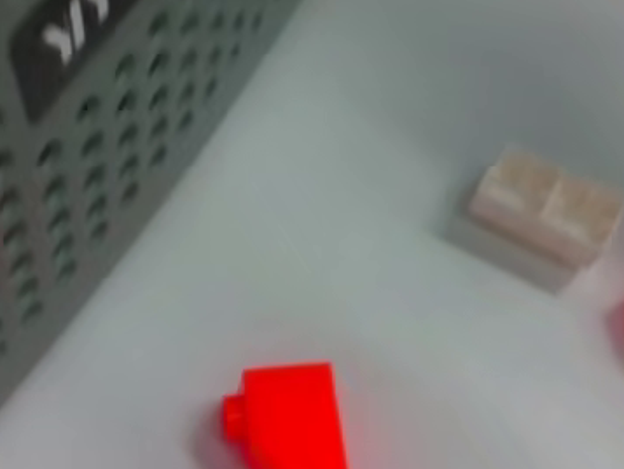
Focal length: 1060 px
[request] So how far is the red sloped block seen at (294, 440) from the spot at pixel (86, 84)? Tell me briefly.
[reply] ~0.090 m
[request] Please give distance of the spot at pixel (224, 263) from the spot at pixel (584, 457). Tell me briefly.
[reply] Close to 0.090 m.
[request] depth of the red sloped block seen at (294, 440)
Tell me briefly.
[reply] Somewhere near 0.215 m.
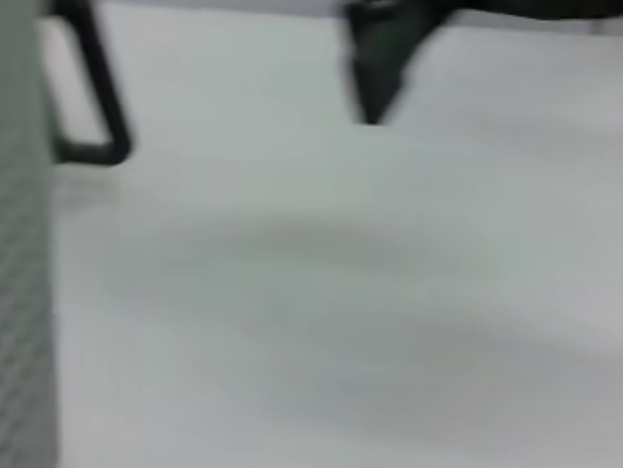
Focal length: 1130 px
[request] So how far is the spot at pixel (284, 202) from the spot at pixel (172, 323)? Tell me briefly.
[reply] ~0.123 m
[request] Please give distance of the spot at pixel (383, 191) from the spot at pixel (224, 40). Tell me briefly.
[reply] Close to 0.274 m.
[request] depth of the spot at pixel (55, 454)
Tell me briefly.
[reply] Somewhere near 0.342 m.
